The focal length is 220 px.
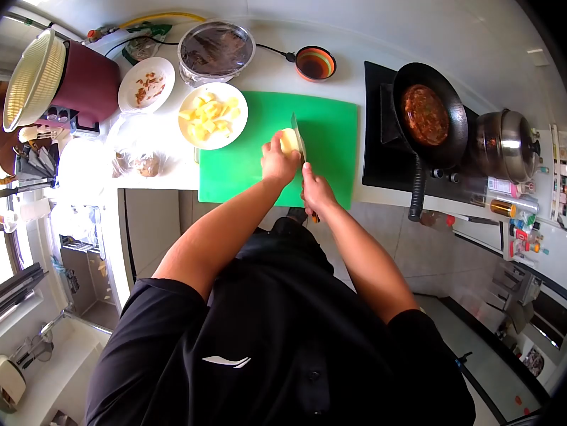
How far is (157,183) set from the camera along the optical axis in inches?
23.71

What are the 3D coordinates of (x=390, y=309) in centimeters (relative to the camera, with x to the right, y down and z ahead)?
(19.0, 16.5, 31.9)

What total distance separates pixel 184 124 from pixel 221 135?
0.400 ft

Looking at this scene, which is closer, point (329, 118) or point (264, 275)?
point (264, 275)

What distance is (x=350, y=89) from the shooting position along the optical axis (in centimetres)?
59.5

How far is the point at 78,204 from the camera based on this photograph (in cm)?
55.8

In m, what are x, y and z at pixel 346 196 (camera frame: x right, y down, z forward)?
(0.184, -0.049, 0.621)

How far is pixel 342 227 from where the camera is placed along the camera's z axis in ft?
1.458

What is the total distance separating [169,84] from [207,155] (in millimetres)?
273

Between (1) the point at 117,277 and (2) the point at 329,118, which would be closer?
(2) the point at 329,118

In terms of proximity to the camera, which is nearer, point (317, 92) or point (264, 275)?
point (264, 275)

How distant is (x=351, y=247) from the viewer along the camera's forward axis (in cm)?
42.5

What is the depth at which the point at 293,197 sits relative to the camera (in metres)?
0.647

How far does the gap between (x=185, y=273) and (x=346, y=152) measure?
0.526 meters

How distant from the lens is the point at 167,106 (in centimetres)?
56.8

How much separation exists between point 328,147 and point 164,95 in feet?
1.711

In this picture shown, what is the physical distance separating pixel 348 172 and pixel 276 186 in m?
0.254

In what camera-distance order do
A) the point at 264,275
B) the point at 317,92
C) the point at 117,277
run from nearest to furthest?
the point at 264,275 → the point at 317,92 → the point at 117,277

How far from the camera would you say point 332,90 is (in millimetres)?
582

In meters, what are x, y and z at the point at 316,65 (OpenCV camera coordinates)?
(0.109, -0.457, 0.560)

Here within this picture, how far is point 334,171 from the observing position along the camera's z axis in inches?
23.29

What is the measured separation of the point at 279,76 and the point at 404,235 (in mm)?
1456

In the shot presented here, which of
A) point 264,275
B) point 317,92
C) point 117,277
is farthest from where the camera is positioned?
point 117,277
